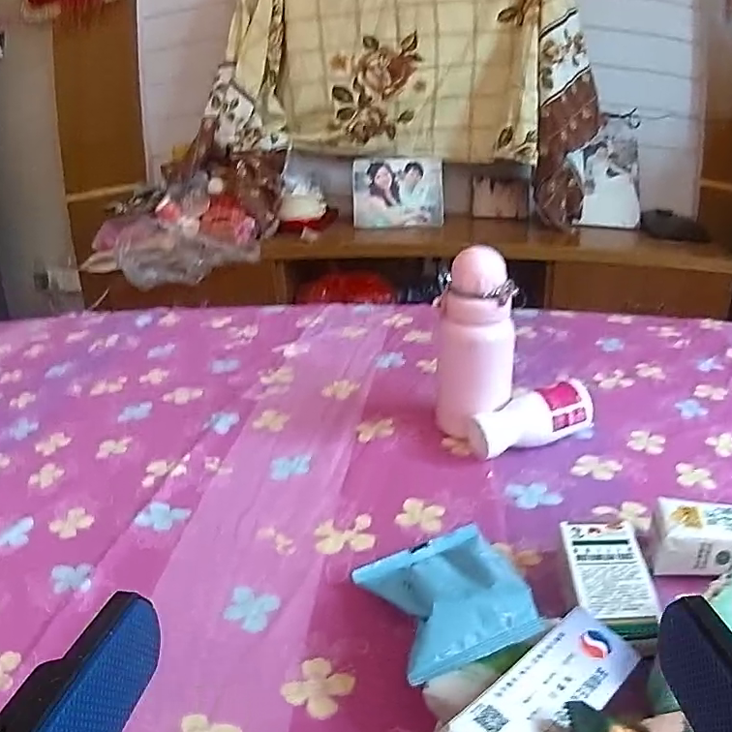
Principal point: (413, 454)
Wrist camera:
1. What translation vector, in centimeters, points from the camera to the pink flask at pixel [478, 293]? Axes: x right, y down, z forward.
[5.6, -11.9, 47.5]
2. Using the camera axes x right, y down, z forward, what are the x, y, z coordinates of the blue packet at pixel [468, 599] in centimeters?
[3.0, 8.3, 30.1]
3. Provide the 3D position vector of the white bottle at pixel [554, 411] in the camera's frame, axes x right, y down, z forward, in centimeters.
[12.4, -2.4, 50.1]
